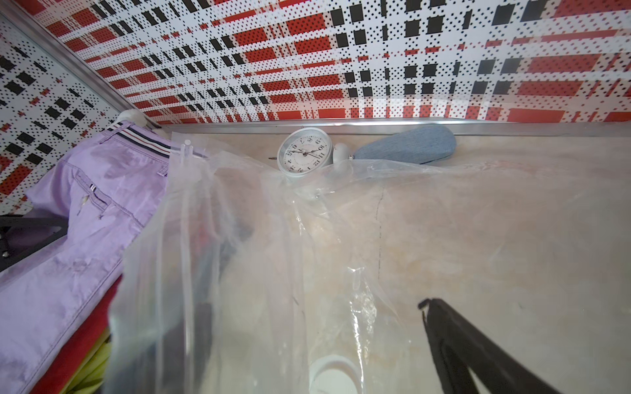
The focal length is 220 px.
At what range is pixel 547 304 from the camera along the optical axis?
24.4 cm

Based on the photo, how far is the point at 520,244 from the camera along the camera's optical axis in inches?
11.04

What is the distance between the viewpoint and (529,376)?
0.192 ft

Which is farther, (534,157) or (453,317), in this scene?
(534,157)

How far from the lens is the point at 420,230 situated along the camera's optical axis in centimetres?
32.4

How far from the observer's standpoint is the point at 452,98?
15.54 inches

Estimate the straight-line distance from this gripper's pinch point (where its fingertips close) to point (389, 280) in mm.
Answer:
238

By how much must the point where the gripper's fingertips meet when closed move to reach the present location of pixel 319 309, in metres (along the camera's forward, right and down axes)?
(0.215, 0.006, 0.100)

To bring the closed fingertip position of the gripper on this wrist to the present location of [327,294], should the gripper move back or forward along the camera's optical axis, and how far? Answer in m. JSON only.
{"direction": "forward", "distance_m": 0.223}

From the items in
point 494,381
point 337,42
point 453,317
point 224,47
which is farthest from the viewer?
point 224,47

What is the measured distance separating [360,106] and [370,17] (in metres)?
0.16

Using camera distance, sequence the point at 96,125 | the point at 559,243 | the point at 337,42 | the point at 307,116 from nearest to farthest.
the point at 559,243, the point at 337,42, the point at 307,116, the point at 96,125

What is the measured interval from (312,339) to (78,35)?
0.78m

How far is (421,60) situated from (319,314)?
0.40 m

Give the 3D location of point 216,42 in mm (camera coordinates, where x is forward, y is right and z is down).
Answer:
(434, -196, -280)

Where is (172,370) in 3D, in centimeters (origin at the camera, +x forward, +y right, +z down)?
(7.3, -4.8, 5.4)

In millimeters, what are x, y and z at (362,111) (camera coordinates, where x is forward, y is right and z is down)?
(476, 102, -168)

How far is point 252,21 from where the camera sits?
38.2 centimetres

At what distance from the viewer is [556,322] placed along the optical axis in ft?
0.77

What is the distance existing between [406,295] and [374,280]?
0.04 m

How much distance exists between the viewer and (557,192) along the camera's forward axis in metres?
0.30

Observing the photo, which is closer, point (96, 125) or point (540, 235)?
point (540, 235)

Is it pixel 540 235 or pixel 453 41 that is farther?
pixel 453 41

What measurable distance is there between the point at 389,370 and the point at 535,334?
0.519 ft

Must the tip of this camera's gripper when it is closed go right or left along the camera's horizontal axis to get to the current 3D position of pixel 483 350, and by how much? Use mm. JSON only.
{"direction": "right", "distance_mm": 51}

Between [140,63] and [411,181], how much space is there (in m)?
0.67

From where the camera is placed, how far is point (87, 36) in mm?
500
